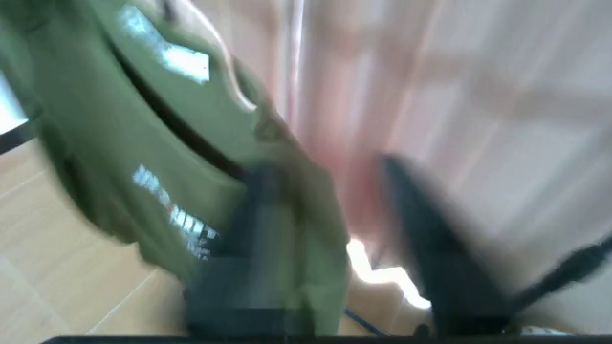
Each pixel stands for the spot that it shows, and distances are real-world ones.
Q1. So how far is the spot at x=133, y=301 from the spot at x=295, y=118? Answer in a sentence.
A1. Taking depth into account, the spot at x=133, y=301 and the spot at x=295, y=118 are 83.8 centimeters apart.

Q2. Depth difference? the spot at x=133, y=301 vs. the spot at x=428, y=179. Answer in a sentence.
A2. The depth of the spot at x=133, y=301 minus the depth of the spot at x=428, y=179 comes out to 23.8 centimeters.

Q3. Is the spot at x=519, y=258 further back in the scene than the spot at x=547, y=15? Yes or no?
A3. Yes

